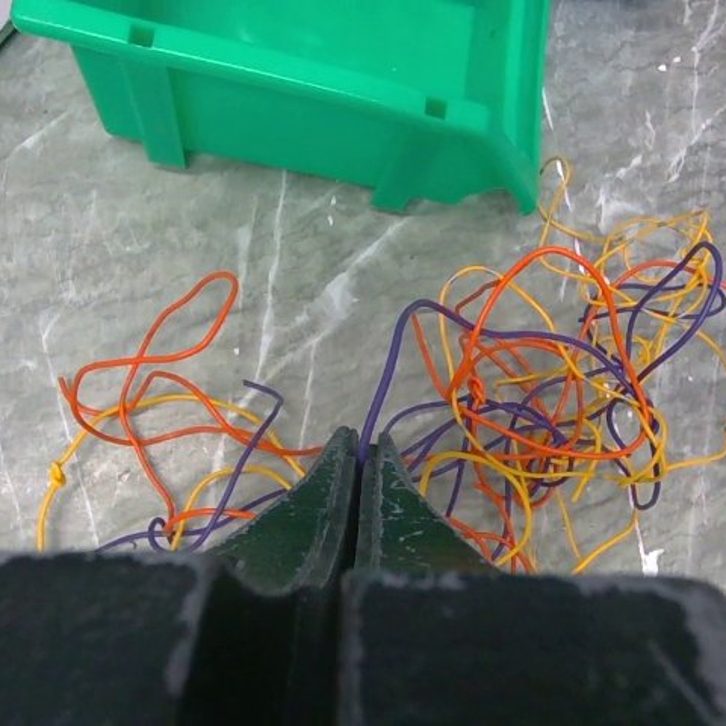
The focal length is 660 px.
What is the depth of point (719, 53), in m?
0.335
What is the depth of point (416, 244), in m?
0.280
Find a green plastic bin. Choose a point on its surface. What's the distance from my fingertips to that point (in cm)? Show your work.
Where the fingertips would meet: at (367, 444), depth ≈ 14.9 cm
Green plastic bin: at (371, 94), depth ≈ 19.9 cm
Forward = object depth − fingertip depth = 19.9 − 14.9 = 5.0 cm
Right of the fingertips ≈ -0.1 cm
Down from the fingertips ≈ -10.1 cm
Total distance = √(forward² + right² + down²) = √(5.0² + (-0.1)² + (-10.1)²) = 11.3 cm
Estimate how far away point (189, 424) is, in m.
0.247
